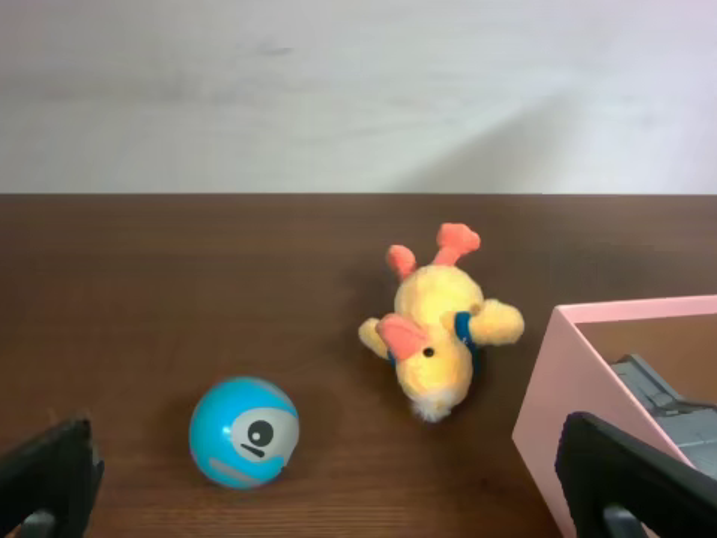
Measured at the fingertips, my distance to the blue ball @ (x=244, y=428) is 15.7 centimeters.
Measured at the fingertips, my distance to the yellow plush duck @ (x=445, y=322) is 24.4 centimeters.
